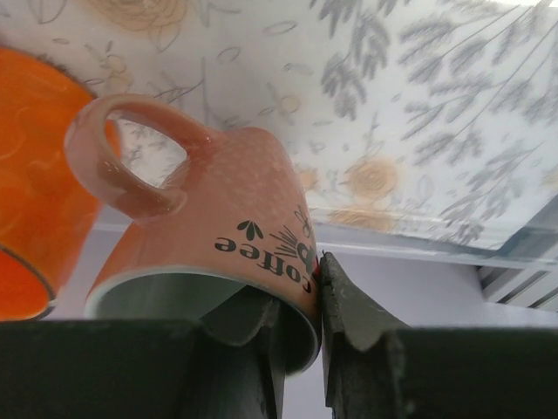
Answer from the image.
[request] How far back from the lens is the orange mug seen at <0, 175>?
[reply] Maybe 5.1 inches.
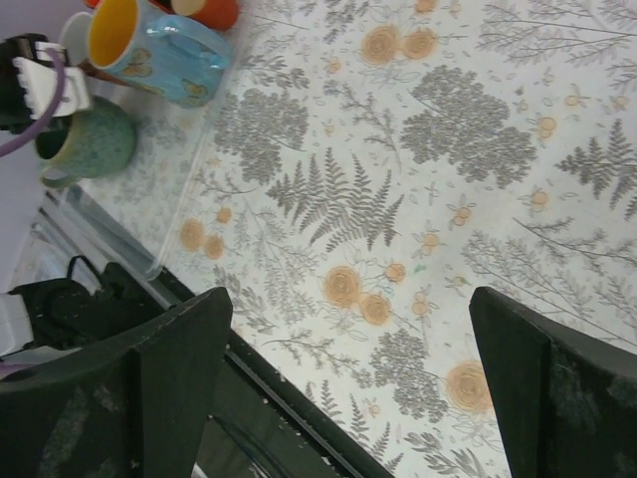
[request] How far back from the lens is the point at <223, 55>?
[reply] Maybe 18.9 inches.
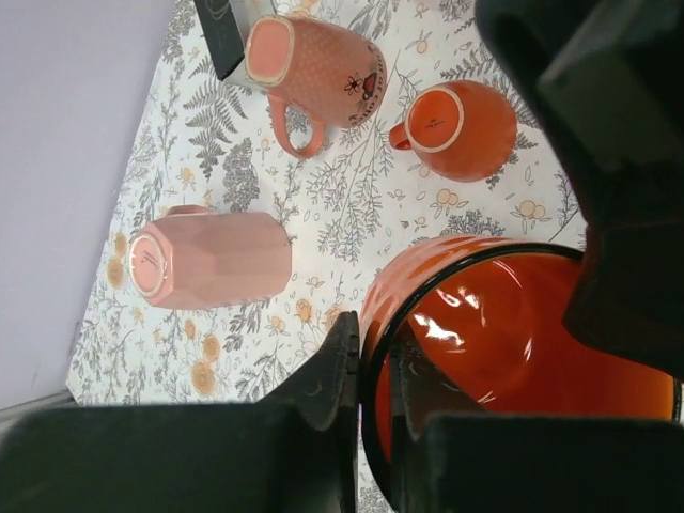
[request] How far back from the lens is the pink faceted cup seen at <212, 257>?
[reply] Maybe 14.0 inches.
